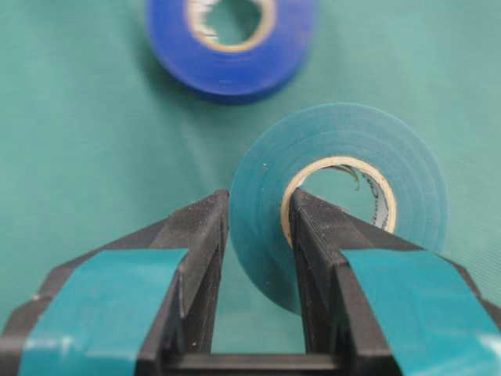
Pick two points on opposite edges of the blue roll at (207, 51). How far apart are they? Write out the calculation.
Physical size ≈ 6.6 cm
Opposite edges: (154, 51), (305, 51)
Size in pixels = 305 - 154 = 151 px
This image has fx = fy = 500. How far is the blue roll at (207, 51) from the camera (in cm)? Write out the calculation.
Depth = focal length · physical size / size in pixels = 500 · 6.6 / 151 = 21.9 cm
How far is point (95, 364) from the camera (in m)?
0.07
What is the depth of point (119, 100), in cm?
23.6
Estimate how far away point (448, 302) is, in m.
0.08
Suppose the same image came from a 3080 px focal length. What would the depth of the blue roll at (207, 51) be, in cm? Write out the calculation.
Depth = focal length · physical size / size in pixels = 3080 · 6.6 / 151 = 134.6 cm
